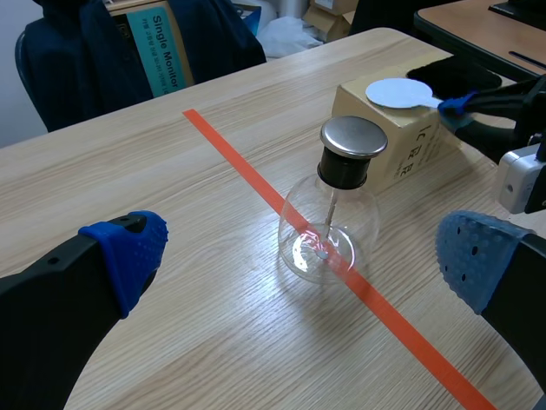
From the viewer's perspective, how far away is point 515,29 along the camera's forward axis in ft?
2.443

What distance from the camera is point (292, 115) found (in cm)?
52.3

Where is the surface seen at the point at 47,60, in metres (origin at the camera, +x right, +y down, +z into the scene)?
(-0.347, -0.223, 0.528)

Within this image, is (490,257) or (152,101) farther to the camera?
(152,101)

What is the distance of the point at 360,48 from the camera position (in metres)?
0.675

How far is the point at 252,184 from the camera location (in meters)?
0.424

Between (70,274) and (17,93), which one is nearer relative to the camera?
(70,274)

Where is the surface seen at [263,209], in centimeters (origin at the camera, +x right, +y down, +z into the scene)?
(-1.1, 0.6, 39.7)

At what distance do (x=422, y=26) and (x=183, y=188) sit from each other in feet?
2.337

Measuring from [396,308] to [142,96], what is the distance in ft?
1.670

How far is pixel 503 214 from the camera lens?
40.2cm

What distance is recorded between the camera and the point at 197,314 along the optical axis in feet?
1.030

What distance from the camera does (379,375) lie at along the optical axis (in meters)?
0.281

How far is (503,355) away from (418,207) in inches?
6.87

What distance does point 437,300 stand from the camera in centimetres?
32.6

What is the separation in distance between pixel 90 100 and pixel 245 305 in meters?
0.434

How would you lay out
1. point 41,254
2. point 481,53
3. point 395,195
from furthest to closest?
1. point 481,53
2. point 395,195
3. point 41,254

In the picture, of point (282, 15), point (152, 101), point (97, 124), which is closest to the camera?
point (97, 124)

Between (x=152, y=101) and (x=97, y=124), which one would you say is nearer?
(x=97, y=124)

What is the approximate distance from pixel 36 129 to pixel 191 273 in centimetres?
114.3

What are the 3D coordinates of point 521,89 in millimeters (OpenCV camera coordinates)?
(199, -93, 271)

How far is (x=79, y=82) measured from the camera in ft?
1.765
